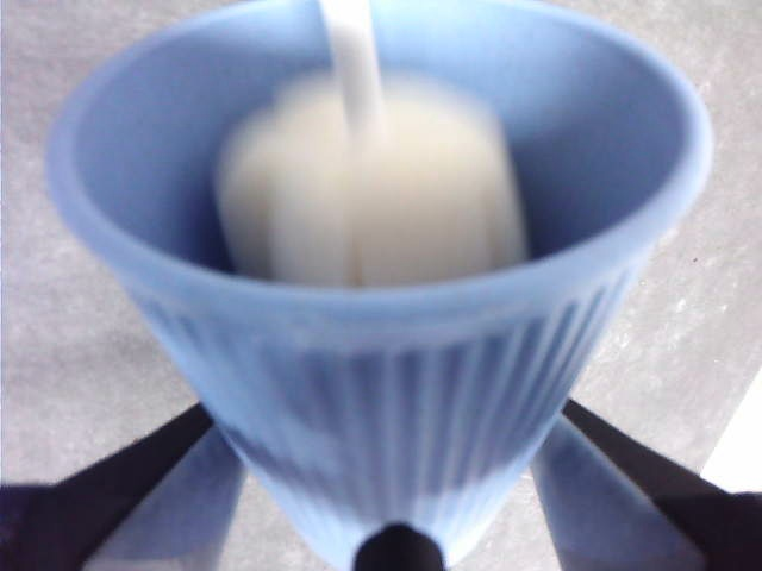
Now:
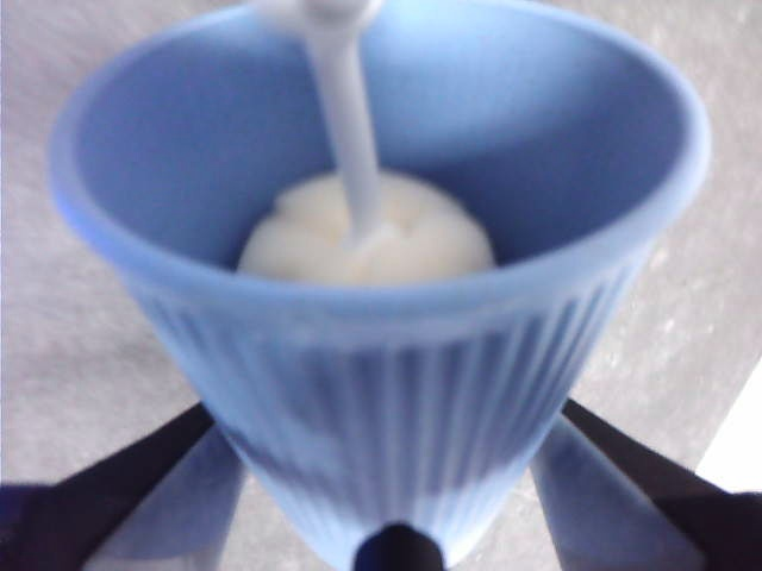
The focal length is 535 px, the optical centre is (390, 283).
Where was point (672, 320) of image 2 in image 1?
[683, 299]
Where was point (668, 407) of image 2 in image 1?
[681, 389]
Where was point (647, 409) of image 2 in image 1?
[659, 392]
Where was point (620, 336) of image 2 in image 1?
[630, 316]
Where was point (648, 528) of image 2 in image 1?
on the gripper
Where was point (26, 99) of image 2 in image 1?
out of view
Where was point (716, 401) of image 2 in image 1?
[731, 382]
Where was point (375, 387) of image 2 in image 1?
on the gripper
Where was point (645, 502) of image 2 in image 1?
on the gripper
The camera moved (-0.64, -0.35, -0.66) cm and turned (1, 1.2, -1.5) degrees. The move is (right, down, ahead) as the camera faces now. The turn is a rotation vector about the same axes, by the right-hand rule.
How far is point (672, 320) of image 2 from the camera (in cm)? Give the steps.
Same point in image 1: (683, 299)
Lens distortion: small
Without the rotation = (683, 299) rotated by (-1, -1.2, 1.5) degrees = (668, 316)
Shift in x = 668 − 672 = -4 px, too small to triangulate
Depth ≈ 43.0 cm
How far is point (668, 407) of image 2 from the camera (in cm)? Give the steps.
Same point in image 1: (681, 389)
Lens distortion: small
Without the rotation = (681, 389) rotated by (-1, -1.2, 1.5) degrees = (665, 405)
Shift in x = 665 − 668 = -3 px, too small to triangulate
Depth ≈ 52.7 cm
